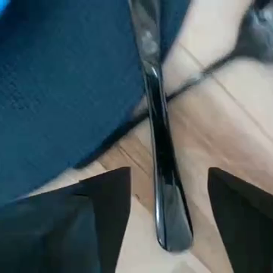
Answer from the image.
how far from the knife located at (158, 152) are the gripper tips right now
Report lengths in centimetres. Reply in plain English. From the fingertips, the distance to the knife located at (158, 152) comes to 3.5 centimetres.
